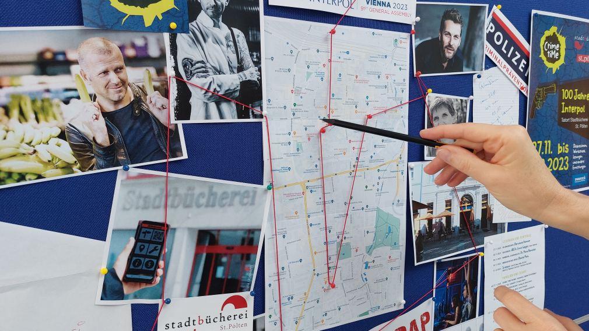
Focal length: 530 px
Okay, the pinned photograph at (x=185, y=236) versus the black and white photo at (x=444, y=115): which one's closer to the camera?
The pinned photograph.
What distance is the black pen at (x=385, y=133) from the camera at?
Around 57.7 cm.
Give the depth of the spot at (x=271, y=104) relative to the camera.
Roughly 60.1 cm from the viewpoint.
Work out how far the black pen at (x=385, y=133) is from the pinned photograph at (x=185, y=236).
Roughly 24.4 cm.
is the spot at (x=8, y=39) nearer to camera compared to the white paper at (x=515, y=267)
Yes.
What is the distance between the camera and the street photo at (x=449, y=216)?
Approximately 76.4 cm.
